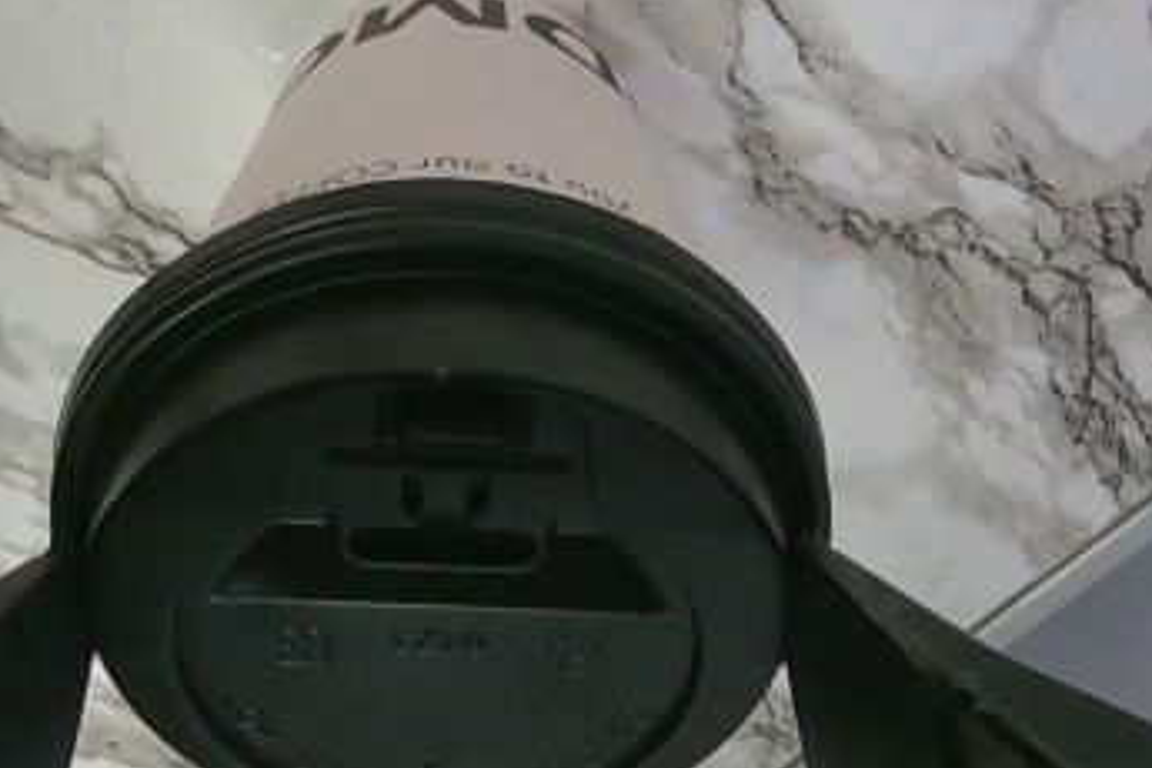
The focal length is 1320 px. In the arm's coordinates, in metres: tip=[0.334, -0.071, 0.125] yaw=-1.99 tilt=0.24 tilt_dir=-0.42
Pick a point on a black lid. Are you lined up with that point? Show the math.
Black lid: pixel (445, 479)
Going straight down, the gripper lands at: (433, 574)
Offset right in the picture ≈ 0.002 m
Offset up in the picture ≈ 0.022 m
Picture right, in the arm's axes = (cos(yaw), sin(yaw)) = (cos(-1.99), sin(-1.99)) = (-0.407, -0.913)
Picture up, in the arm's axes = (-sin(yaw), cos(yaw)) = (0.913, -0.407)
Move = offset right · picture right + offset up · picture up = 0.002 · (-0.407, -0.913) + 0.022 · (0.913, -0.407) = (0.019, -0.011) m
Goal = tip + move = (0.334, -0.071) + (0.019, -0.011) = (0.353, -0.082) m
Distance to move = √(0.019² + (-0.011)²) = 0.022 m
Lined up (within 0.02 m)? 0.022 ≥ 0.02, so no
